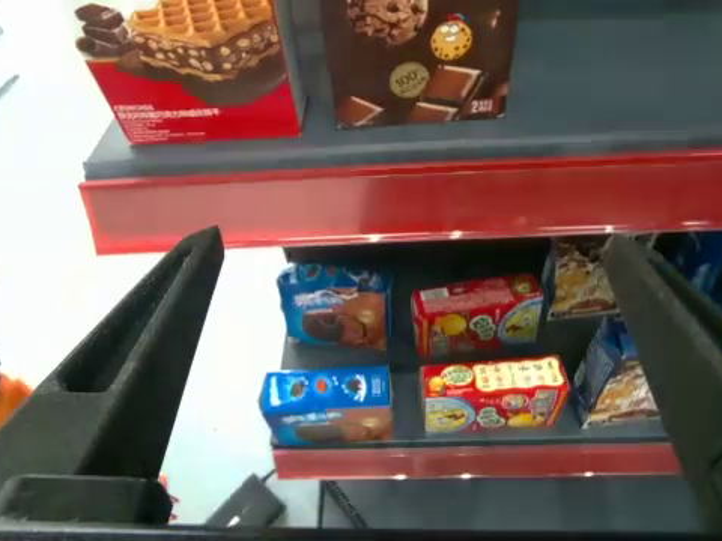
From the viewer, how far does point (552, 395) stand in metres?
0.48

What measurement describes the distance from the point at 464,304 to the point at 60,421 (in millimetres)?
496

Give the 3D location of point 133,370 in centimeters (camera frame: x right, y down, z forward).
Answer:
(-3.9, 1.7, 8.4)

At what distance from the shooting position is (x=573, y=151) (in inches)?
9.30

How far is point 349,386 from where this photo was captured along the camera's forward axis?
49.2 cm

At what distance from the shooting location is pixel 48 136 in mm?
2094

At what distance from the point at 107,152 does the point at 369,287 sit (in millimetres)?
342

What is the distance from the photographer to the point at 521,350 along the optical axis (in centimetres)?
58.2

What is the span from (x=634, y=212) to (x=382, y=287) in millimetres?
344

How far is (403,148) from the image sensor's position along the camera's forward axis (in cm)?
24.3

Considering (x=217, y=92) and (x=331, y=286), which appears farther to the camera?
(x=331, y=286)

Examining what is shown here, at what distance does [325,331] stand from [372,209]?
37.0 centimetres

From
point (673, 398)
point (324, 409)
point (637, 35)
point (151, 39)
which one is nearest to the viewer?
point (673, 398)

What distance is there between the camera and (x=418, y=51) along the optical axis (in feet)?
0.74

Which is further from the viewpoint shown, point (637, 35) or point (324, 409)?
point (324, 409)

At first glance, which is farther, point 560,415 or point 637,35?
point 560,415

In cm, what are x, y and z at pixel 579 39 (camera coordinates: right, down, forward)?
(13.3, -14.0, 29.5)

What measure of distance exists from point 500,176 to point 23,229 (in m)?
1.98

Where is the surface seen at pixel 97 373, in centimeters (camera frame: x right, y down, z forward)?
(-4.6, 1.8, 8.6)

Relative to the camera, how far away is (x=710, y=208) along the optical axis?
23.6 centimetres

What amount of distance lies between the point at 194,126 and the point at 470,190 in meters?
0.14

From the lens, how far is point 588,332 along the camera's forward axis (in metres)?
0.59

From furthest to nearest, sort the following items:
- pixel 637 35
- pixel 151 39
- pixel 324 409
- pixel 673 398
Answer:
pixel 324 409, pixel 637 35, pixel 151 39, pixel 673 398
